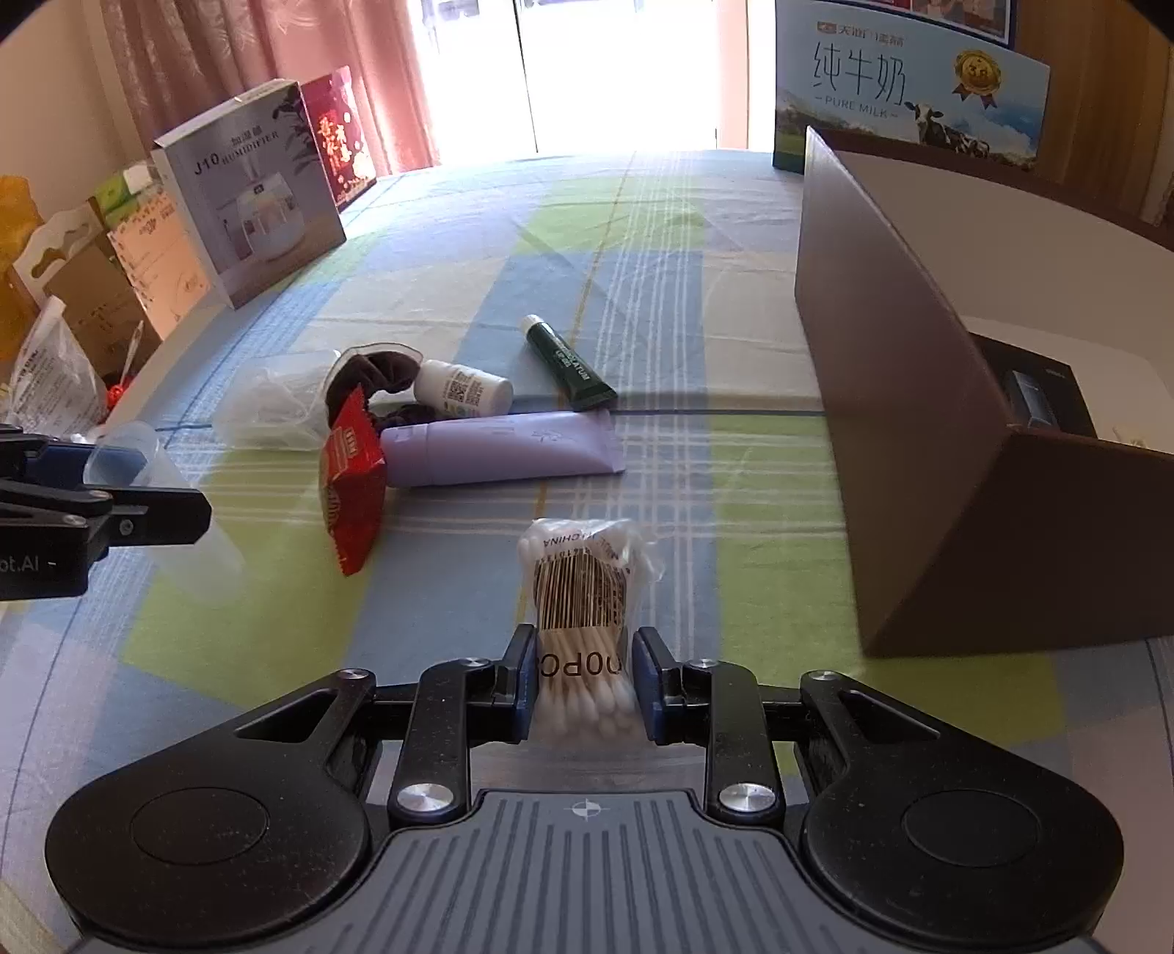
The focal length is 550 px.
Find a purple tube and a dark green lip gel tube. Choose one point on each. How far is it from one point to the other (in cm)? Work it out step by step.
Purple tube: pixel (560, 442), depth ~ 24.2 cm
Dark green lip gel tube: pixel (585, 389), depth ~ 26.6 cm
Offset in the image plane ~ 3.1 cm
Depth offset = 26.6 - 24.2 = 2.4 cm
Total distance = sqrt(offset in the image plane**2 + depth offset**2) = sqrt(3.1**2 + 2.4**2) = 3.9 cm
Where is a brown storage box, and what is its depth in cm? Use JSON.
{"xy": [992, 534], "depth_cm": 11.0}
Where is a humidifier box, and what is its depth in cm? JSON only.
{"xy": [242, 170], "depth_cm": 32.7}
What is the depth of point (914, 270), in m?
0.125
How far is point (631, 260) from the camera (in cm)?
35.4
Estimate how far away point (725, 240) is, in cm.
36.6
